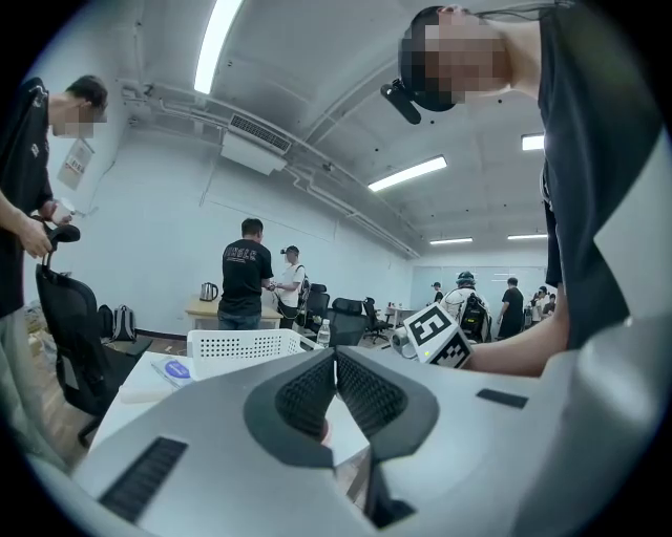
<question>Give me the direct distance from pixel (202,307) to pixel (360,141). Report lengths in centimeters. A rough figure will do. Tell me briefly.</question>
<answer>The Euclidean distance from pixel (202,307) to pixel (360,141) measures 335 cm.</answer>
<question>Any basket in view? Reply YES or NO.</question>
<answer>YES</answer>
